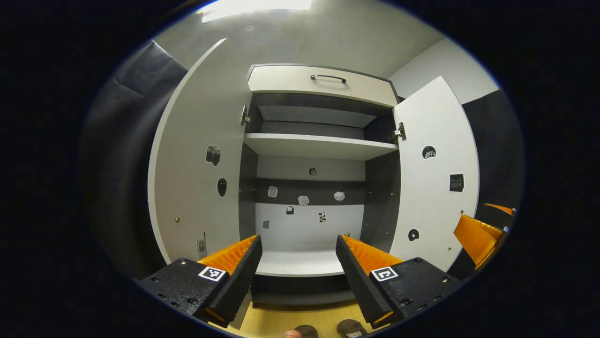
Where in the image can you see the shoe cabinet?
(318, 146)

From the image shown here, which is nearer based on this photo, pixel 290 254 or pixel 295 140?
pixel 295 140

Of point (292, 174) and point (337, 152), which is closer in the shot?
point (337, 152)

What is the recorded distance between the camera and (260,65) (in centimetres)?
38.3

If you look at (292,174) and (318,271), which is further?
(292,174)

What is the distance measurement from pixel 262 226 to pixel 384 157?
1.907 feet

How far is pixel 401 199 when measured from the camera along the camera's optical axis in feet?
1.168

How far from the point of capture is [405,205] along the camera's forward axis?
0.334m

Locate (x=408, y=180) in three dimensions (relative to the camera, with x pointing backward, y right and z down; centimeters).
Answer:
(-33.6, 30.1, 3.2)

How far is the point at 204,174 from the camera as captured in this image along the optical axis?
0.634ft

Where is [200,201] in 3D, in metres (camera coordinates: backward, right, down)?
(-0.181, -0.145, 0.051)

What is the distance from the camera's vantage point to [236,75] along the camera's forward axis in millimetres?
242

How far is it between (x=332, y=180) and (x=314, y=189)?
8.7 centimetres

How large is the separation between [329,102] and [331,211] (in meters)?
0.483

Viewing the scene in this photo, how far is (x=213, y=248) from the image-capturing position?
19.5 centimetres

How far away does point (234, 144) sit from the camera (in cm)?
30.9

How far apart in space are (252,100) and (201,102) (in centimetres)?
28.3

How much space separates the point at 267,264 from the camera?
1.239 feet
